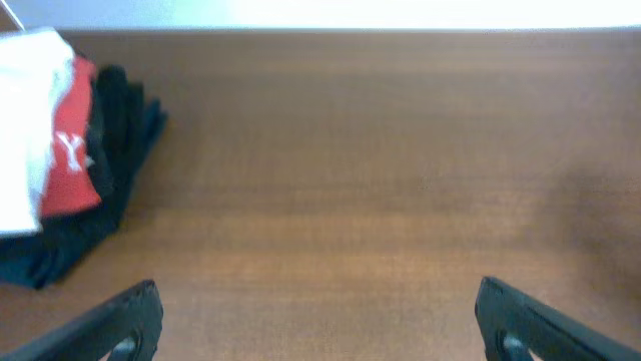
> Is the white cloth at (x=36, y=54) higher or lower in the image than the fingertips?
Higher
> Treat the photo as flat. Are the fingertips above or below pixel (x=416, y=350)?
Above
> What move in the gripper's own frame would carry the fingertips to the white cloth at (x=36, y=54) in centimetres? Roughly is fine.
Left: 29 cm, up: 4 cm, forward: 27 cm
